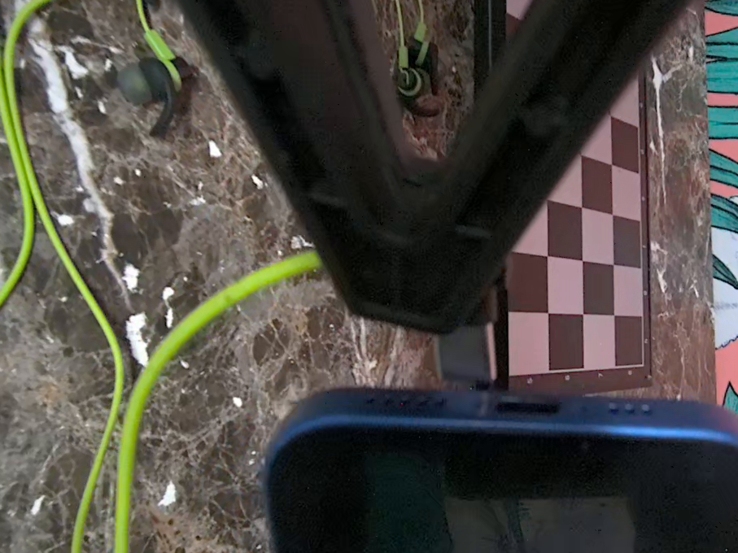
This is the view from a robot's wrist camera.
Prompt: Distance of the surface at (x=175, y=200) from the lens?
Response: Somewhere near 248 mm.

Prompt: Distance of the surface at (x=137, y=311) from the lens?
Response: Somewhere near 238 mm.

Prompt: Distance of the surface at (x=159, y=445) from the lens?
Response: Somewhere near 237 mm.

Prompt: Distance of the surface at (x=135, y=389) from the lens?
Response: Somewhere near 225 mm.

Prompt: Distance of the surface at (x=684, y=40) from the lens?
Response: Somewhere near 449 mm.

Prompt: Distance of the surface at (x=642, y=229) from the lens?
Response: Somewhere near 355 mm.

